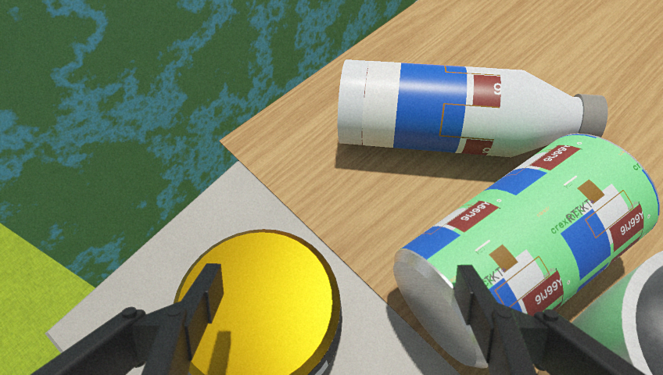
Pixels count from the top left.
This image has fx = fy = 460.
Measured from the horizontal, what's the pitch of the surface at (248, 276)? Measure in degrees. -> 0 deg
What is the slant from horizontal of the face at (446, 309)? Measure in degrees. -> 90 deg
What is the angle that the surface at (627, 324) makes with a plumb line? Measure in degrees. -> 90 deg
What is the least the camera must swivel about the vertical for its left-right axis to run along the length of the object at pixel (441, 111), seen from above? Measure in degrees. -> 8 deg
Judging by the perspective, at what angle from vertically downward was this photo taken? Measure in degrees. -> 32 deg
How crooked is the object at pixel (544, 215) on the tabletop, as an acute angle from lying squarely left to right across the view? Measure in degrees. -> 35 deg
